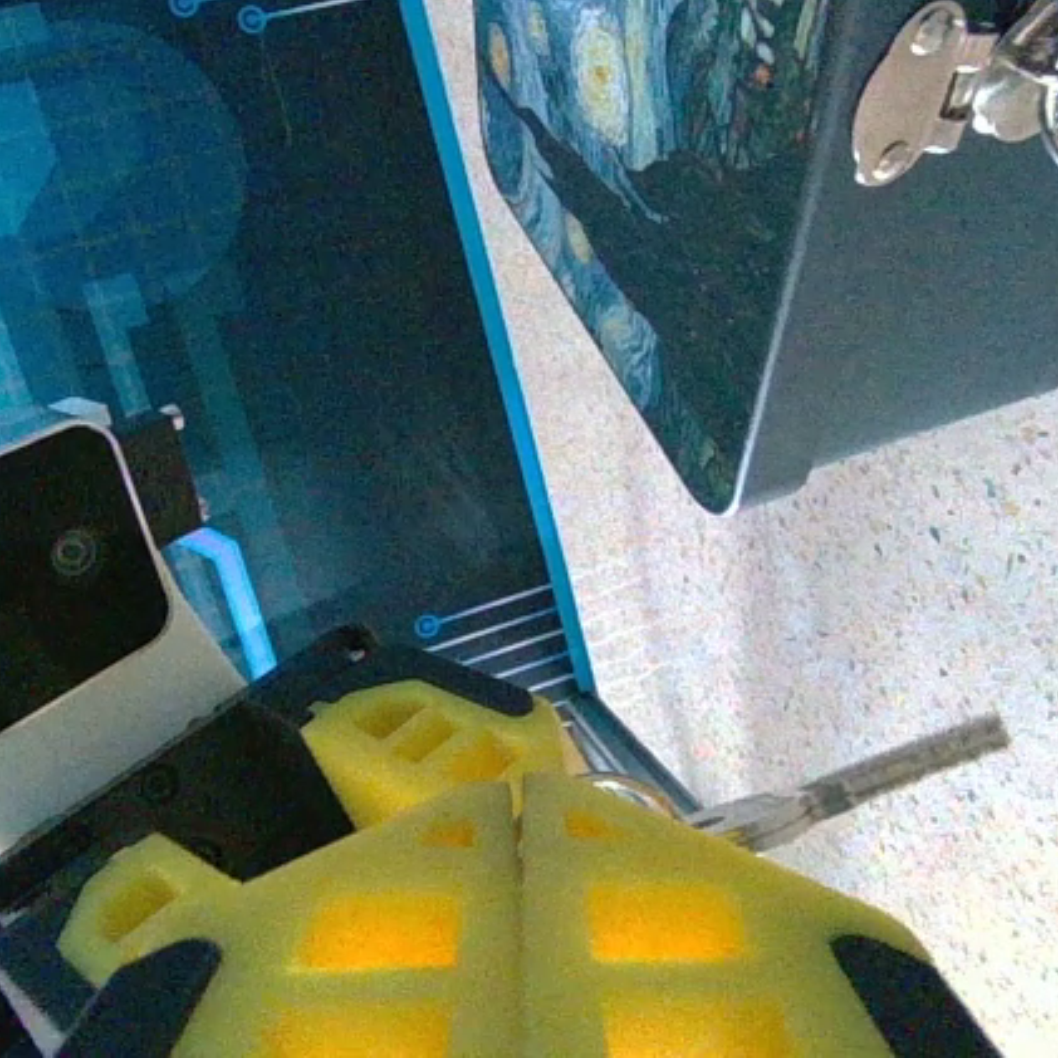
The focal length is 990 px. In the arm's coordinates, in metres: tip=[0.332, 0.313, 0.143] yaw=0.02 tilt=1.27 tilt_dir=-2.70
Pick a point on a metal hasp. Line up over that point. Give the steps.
Metal hasp: at (931, 66)
Spot straight below the gripper: right of the picture
Error right in the picture ≈ -0.052 m
Error up in the picture ≈ 0.038 m
Picture right, in the arm's axes = (cos(yaw), sin(yaw)) = (cos(0.02), sin(0.02)) = (1.000, 0.020)
Picture up, in the arm's axes = (-sin(yaw), cos(yaw)) = (-0.020, 1.000)
Move = error right × picture right + error up × picture up = -0.052 × (1.000, 0.020) + 0.038 × (-0.020, 1.000) = (-0.053, 0.037) m
New position = tip + move = (0.332, 0.313) + (-0.053, 0.037) = (0.279, 0.350) m
Length of the move = √((-0.053)² + 0.037²) = 0.065 m
Already lined up (within 0.02 m)? 0.065 ≥ 0.02, so no
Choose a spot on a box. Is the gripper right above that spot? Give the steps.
Box: at (704, 154)
Spot straight below the gripper: right of the picture
Error right in the picture ≈ -0.078 m
Error up in the picture ≈ 0.015 m
Picture right, in the arm's axes = (cos(yaw), sin(yaw)) = (cos(0.02), sin(0.02)) = (1.000, 0.020)
Picture up, in the arm's axes = (-sin(yaw), cos(yaw)) = (-0.020, 1.000)
Move = error right × picture right + error up × picture up = -0.078 × (1.000, 0.020) + 0.015 × (-0.020, 1.000) = (-0.078, 0.013) m
New position = tip + move = (0.332, 0.313) + (-0.078, 0.013) = (0.254, 0.326) m
Length of the move = √((-0.078)² + 0.013²) = 0.079 m
Lined up (within 0.02 m)? 0.079 ≥ 0.02, so no
